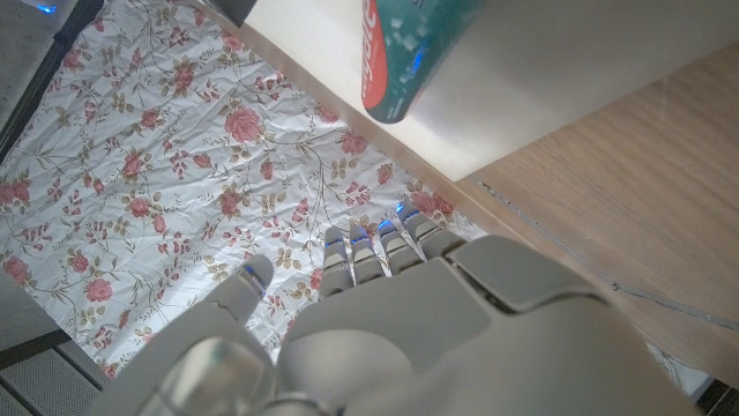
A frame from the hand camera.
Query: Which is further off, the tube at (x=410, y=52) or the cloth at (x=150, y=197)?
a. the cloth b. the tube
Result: a
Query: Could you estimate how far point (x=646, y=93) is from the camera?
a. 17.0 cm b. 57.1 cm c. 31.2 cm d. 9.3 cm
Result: d
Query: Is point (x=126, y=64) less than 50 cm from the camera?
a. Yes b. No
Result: b
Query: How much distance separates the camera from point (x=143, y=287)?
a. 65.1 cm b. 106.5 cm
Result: a
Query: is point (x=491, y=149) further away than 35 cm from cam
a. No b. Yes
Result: a
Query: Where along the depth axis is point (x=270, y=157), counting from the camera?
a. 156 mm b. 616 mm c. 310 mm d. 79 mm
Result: b
